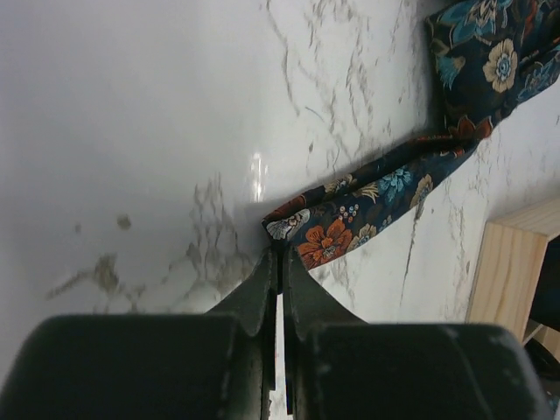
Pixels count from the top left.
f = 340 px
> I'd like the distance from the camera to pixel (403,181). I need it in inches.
7 inches
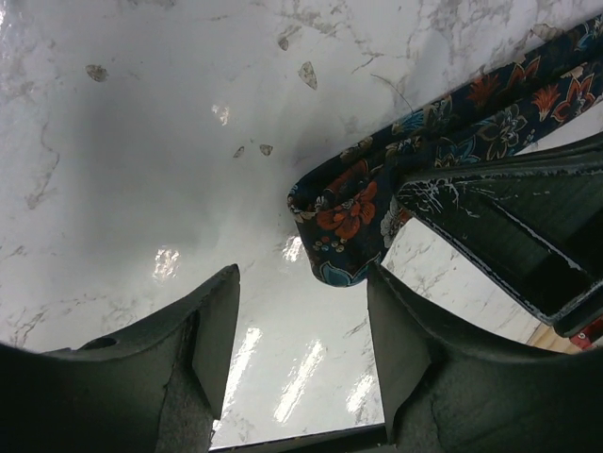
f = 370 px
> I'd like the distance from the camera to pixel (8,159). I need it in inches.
4 inches
